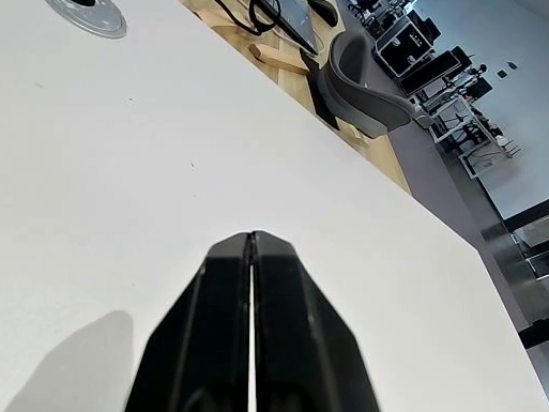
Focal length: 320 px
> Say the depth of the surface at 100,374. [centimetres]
That's 11.1 centimetres.
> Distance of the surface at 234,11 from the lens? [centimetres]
Looks like 46.6 centimetres.
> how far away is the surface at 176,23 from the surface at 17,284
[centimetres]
Approximately 27.5 centimetres.
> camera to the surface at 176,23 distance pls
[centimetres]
It's 30.2 centimetres away.
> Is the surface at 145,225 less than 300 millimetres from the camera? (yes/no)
Yes.
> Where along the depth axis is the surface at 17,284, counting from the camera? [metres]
It's about 0.109 metres away.
